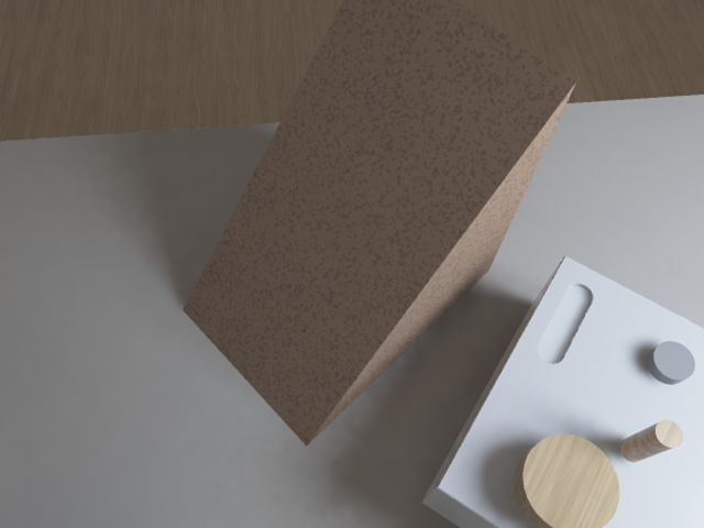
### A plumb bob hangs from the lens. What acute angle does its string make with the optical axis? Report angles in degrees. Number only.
27

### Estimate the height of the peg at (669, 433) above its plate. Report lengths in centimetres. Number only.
3.5

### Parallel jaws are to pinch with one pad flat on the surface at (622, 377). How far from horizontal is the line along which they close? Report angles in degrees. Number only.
90

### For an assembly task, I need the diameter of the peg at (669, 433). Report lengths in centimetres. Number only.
1.1

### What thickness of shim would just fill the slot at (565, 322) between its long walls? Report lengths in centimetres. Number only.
1.3

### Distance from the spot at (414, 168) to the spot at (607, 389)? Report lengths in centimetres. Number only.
13.4

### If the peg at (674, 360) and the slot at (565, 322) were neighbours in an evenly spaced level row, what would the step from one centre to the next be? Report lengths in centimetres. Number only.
4.8

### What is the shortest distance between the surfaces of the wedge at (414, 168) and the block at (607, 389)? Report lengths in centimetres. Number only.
3.2

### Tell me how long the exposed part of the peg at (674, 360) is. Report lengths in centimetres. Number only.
0.8

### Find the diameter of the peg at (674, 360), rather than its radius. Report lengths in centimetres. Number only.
1.8

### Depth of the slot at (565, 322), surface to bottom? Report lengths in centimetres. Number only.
0.3

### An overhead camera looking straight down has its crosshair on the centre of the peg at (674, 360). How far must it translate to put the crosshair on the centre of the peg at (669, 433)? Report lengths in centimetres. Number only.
4.5

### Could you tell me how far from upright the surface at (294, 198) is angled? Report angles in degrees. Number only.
43

